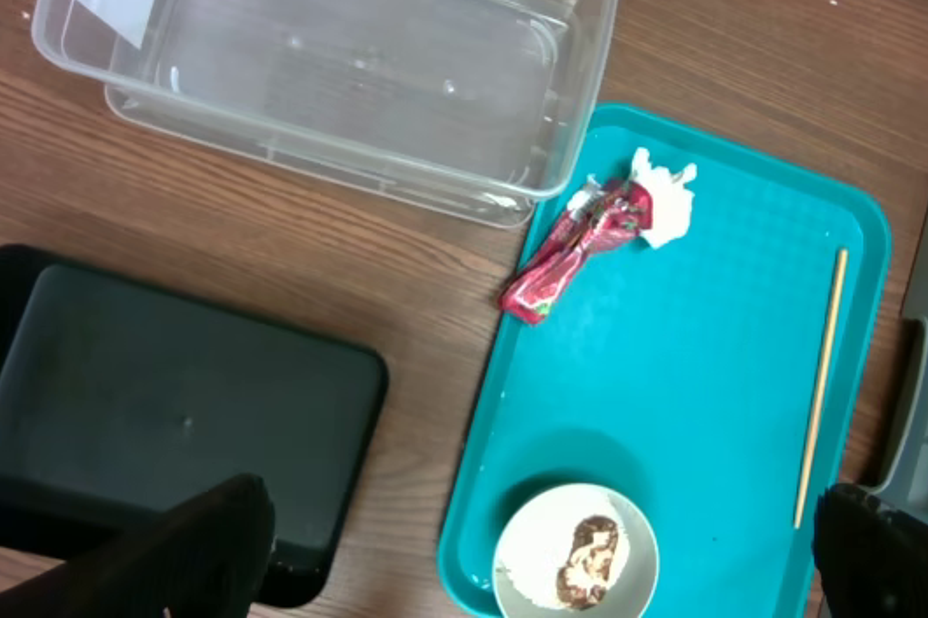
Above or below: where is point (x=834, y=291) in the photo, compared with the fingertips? above
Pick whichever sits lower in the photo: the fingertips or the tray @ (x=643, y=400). the fingertips
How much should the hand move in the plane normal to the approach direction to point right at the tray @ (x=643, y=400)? right: 0.080 metres; down: 0.201 metres
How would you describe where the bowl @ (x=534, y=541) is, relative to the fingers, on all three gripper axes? left: 0.008 metres; down: 0.277 metres; forward: 0.236 metres
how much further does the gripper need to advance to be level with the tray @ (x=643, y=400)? roughly 0.312 metres
